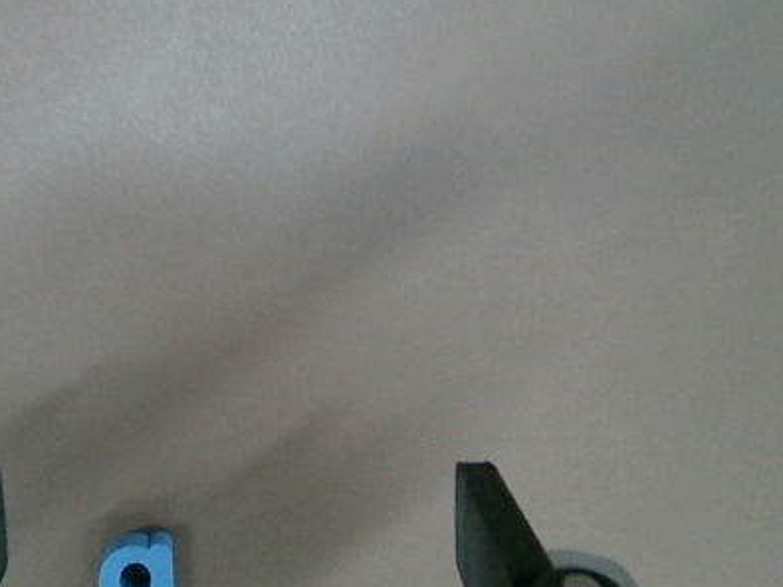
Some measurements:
Q: how about the blue g-shaped letter seen at 139,572, up or down from the gripper's centerline in the gripper cam?
A: down
Q: Give me the side offset to the blue g-shaped letter seen at 139,572, measured from the fingertips. [centimetres] Leave out the unit. Use signs: + is right.
A: -3.5
Q: How far does the hand have to reach forward to get level with the blue g-shaped letter seen at 139,572? [centimetres] Leave out the unit.
A: 7.8
